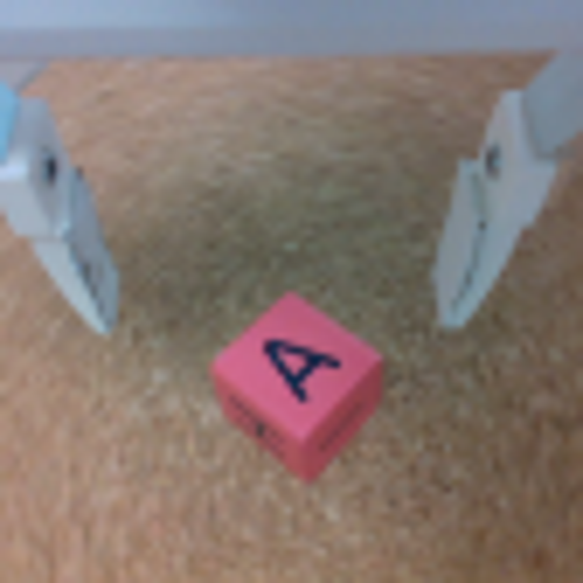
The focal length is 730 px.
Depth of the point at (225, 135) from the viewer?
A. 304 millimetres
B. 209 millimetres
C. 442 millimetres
A
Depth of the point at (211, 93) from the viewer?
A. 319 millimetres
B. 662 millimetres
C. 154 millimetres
A
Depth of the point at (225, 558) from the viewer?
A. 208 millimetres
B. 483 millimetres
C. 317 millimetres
A
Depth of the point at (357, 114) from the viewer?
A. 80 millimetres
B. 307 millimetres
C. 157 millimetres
B
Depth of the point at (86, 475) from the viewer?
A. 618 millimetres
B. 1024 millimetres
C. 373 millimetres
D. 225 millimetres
D
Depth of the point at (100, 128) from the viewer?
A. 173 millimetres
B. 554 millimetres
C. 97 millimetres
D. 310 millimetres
D
